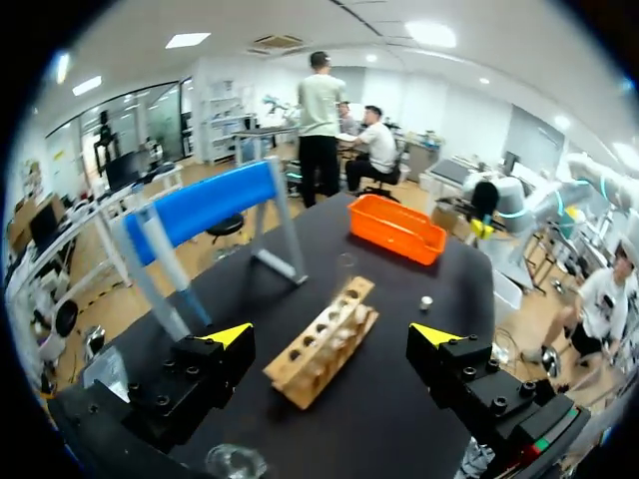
(1) Next, the distance between point x=470, y=140 and the pipette located at x=175, y=278. Tell me briefly.
Solution: approx 5.45 meters
(2) Say the depth of the pipette located at x=175, y=278. Tell me briefly.
Solution: I'd say 0.21 meters.
(3) Which object has the greater depth, point x=266, y=141 or point x=360, y=167? Tell me briefly.
Solution: Point x=266, y=141 lies farther out.
(4) Point x=470, y=140 — depth? Tell me briefly.
Solution: Maybe 3.59 meters.
(5) Camera-to-point x=446, y=161 range? Tell me briefly.
Solution: 2.27 meters or so.
(6) Which has the larger depth value, point x=251, y=419 or point x=234, y=126? Tell me briefly.
Solution: Point x=234, y=126, it's more distant.
(7) Compute the norm of the vector from point x=234, y=126 to point x=266, y=141. Tell me briefly.
Solution: Around 0.85 meters, point to point.
